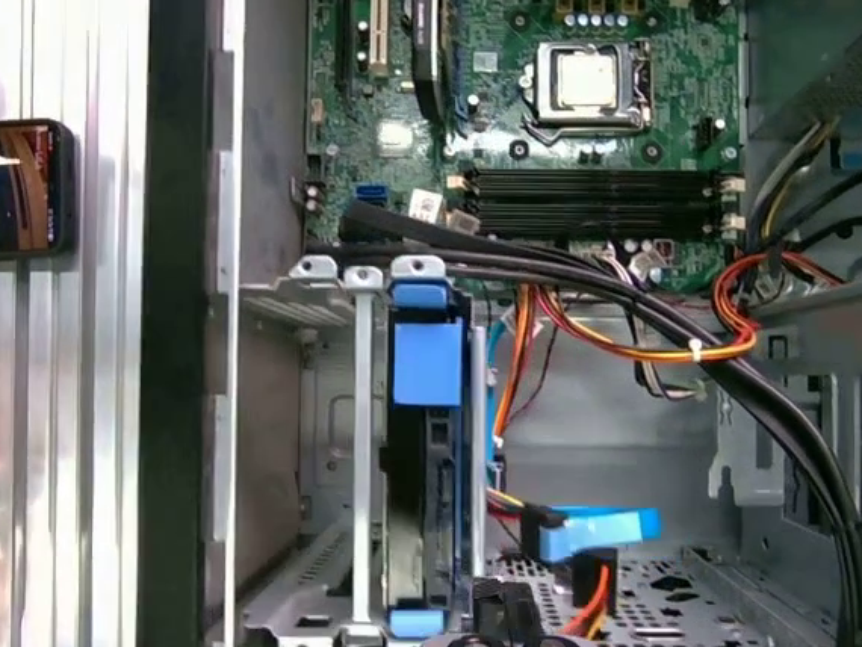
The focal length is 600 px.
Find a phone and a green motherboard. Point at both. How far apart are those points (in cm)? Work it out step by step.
Phone: at (29, 154), depth ≈ 34.0 cm
Green motherboard: at (368, 132), depth ≈ 33.6 cm
Offset across the image ≈ 19.6 cm
Depth offset = 34.0 - 33.6 = 0.4 cm
Distance = √(offset across the image² + depth offset²) = √(19.6² + 0.4²) = 19.6 cm
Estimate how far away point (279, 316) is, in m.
0.284
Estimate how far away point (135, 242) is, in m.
0.354
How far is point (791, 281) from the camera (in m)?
0.337
